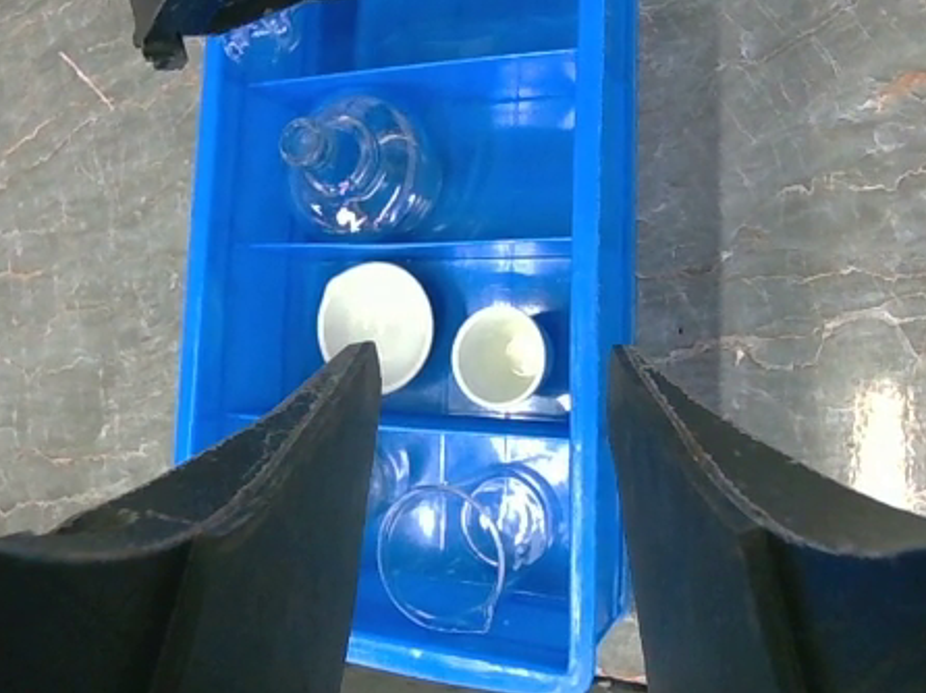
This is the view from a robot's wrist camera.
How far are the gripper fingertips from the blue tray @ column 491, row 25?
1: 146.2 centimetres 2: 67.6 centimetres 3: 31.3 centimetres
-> 3
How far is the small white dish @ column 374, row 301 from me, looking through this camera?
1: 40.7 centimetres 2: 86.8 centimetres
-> 1
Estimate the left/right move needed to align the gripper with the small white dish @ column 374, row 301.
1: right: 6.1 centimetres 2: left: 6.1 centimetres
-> 2
